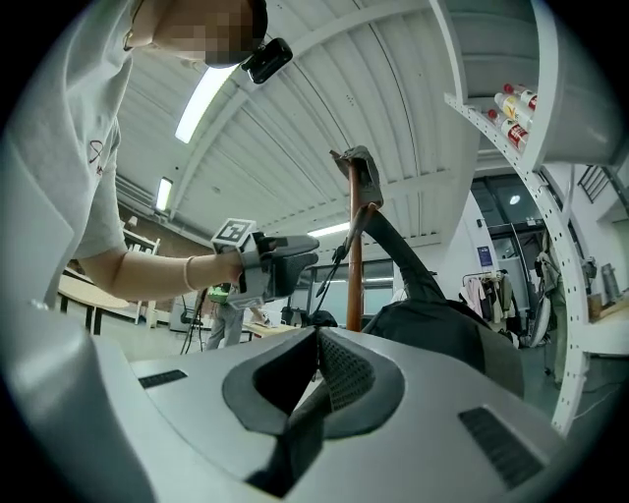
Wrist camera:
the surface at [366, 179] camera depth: 50 cm.
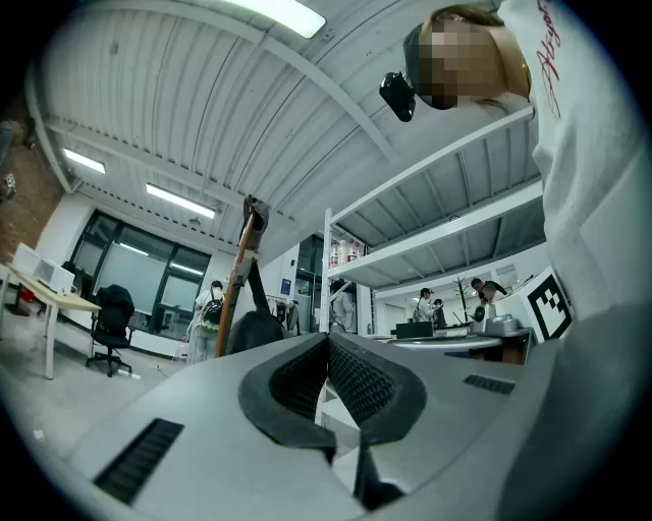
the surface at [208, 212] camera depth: 195 cm.
